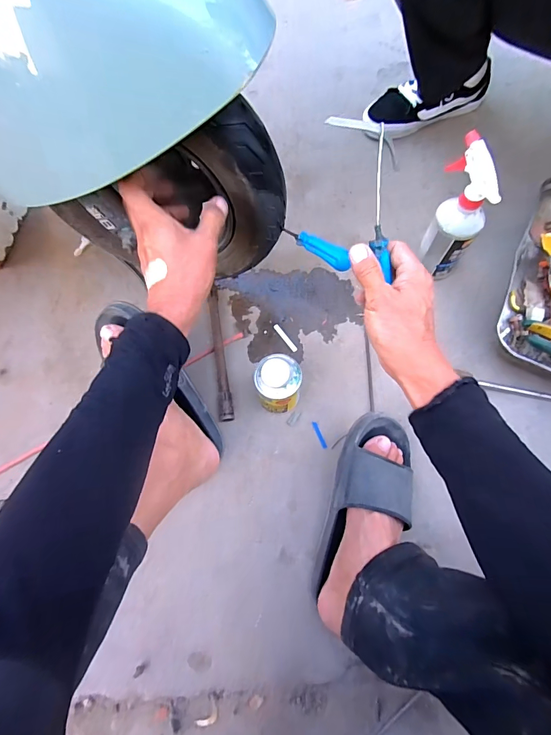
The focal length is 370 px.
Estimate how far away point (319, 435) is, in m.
0.58
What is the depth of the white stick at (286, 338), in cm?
63.3
